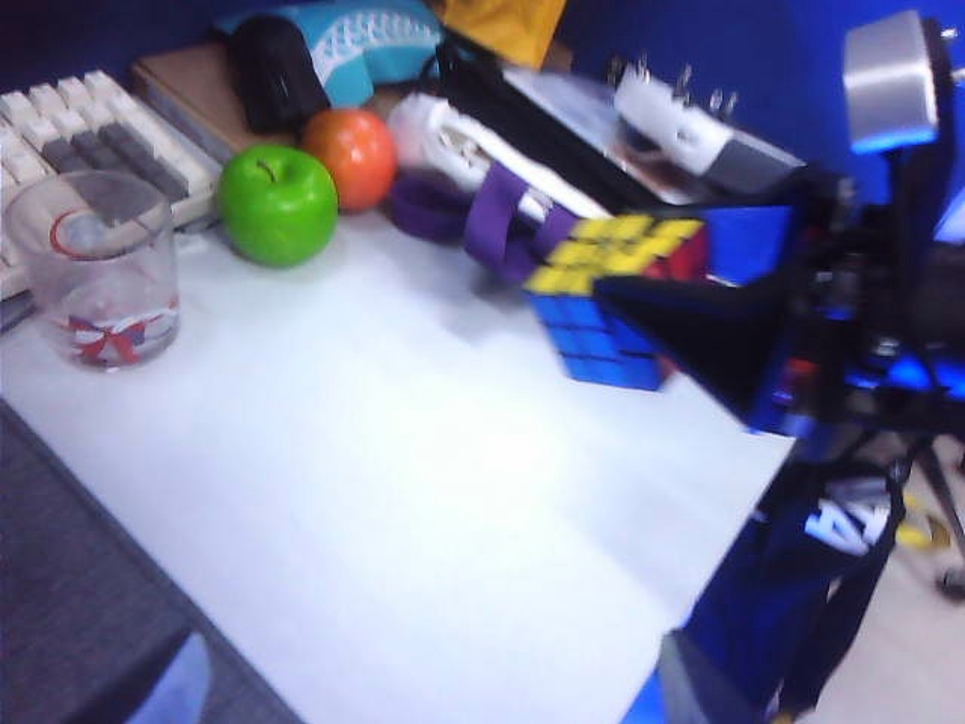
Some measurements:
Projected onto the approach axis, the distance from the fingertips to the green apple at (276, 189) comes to 39 centimetres.
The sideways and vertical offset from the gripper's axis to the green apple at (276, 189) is 14 centimetres left and 4 centimetres down.
